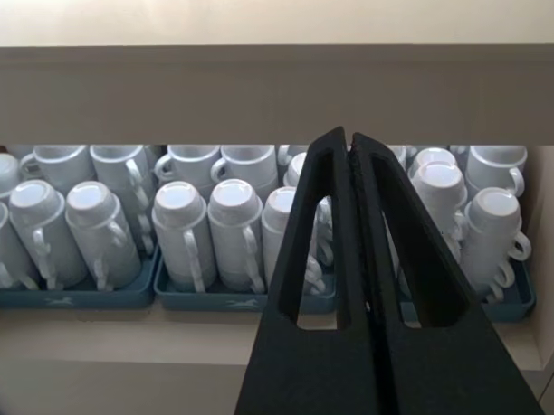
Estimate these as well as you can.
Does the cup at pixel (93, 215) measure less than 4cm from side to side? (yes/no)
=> no
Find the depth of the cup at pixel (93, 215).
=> roughly 793mm
